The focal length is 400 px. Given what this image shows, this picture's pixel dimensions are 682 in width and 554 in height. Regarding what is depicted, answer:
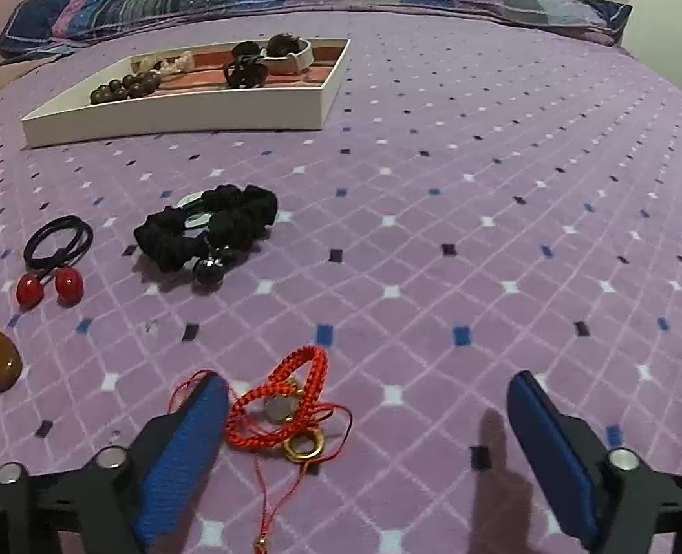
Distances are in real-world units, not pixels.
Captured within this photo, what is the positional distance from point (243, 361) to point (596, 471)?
11.9 cm

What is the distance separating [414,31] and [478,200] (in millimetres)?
652

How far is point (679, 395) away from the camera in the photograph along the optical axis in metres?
0.117

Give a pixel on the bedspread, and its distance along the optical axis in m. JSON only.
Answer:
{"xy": [493, 223], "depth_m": 0.204}

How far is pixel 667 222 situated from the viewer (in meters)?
0.213

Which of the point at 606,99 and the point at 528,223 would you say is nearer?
the point at 528,223

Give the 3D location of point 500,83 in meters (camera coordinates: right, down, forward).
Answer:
(0.199, -0.247, 0.436)

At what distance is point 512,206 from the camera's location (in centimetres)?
21.7

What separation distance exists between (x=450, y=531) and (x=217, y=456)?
7.6 centimetres

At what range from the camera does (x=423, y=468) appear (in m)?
0.113

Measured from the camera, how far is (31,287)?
0.515 feet

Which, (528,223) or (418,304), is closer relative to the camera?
(418,304)

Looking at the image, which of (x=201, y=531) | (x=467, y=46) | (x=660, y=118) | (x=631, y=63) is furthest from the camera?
(x=631, y=63)

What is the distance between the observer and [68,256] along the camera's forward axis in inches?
6.97

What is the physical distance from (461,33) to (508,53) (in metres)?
0.182

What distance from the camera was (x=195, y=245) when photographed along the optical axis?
0.536 feet

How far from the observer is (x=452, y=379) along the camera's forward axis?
0.135m

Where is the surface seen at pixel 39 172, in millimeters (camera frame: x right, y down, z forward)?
(-267, -90, 268)
